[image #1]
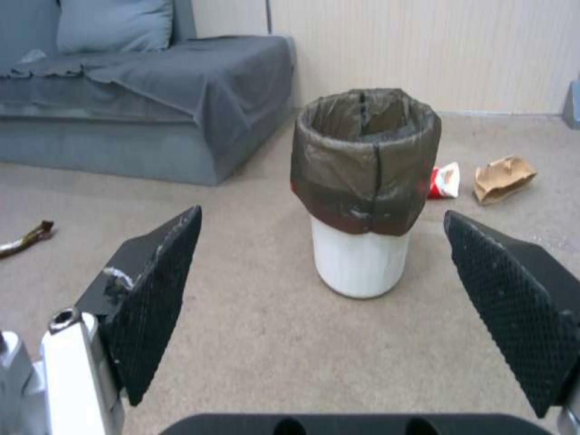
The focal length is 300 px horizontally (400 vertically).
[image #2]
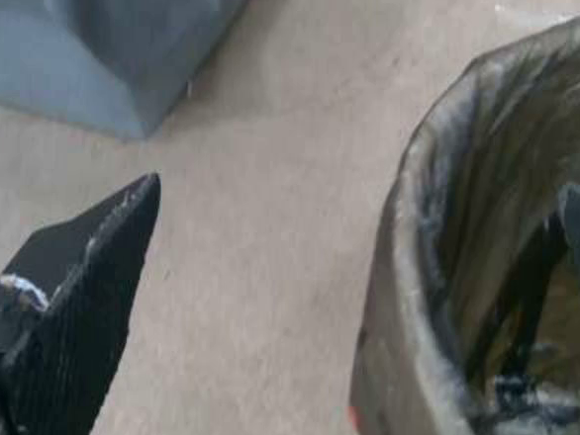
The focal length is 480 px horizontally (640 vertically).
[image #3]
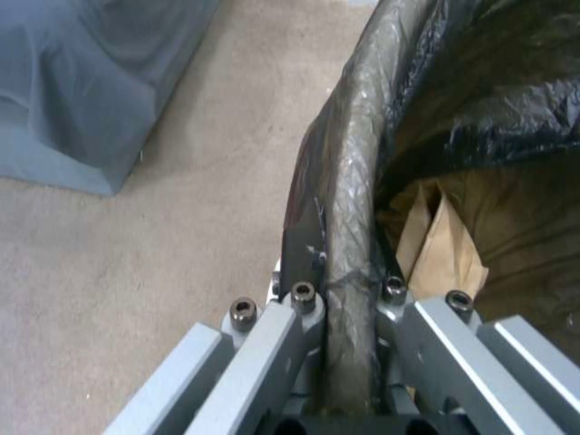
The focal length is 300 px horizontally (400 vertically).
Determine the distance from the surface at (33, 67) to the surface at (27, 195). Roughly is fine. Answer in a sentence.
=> It comes to 0.34 m.
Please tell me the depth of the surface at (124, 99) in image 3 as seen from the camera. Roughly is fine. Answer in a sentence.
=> The camera is 0.49 m from the surface at (124, 99) in image 3.
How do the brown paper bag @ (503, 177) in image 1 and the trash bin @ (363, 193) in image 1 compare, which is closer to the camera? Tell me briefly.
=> the trash bin
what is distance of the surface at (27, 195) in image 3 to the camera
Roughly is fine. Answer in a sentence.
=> Its depth is about 0.63 m.
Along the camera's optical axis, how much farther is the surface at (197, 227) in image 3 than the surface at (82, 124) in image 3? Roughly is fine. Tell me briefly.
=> 0.14 m farther.
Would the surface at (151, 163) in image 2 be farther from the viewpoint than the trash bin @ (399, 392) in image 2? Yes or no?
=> yes
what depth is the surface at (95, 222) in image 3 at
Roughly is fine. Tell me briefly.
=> 0.60 m.
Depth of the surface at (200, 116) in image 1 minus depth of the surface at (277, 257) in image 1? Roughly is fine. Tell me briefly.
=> Something like 0.15 m.
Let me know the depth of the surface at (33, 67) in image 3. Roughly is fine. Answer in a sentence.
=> I'd say 0.40 m.
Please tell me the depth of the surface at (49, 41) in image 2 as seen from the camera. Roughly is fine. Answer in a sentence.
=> The depth is 0.61 m.
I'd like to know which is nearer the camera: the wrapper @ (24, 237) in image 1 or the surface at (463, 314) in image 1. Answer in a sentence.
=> That's the surface at (463, 314) in image 1.
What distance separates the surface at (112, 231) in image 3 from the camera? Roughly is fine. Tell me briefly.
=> Around 0.59 m.
